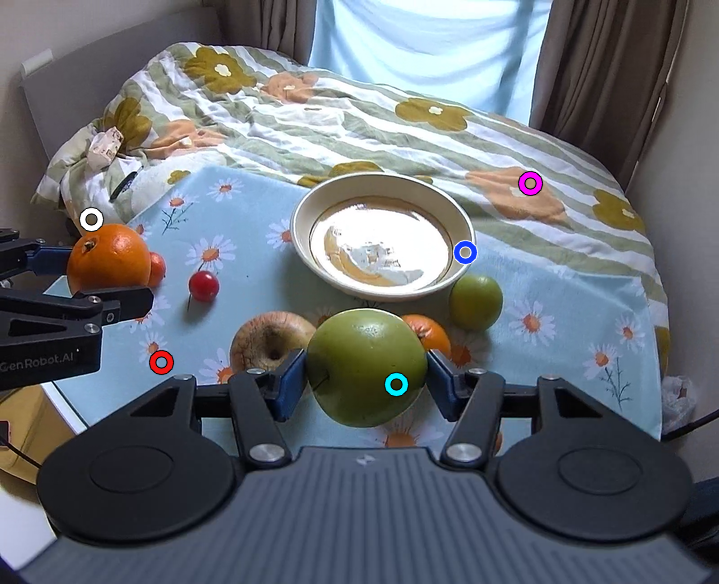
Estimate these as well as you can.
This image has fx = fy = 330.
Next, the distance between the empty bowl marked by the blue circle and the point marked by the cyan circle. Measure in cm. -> 25.8
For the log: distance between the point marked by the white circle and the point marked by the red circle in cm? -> 77.1
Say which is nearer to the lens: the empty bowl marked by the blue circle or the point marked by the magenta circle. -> empty bowl marked by the blue circle
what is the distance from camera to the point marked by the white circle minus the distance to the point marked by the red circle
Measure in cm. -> 44.3
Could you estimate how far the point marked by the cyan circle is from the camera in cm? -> 11.9
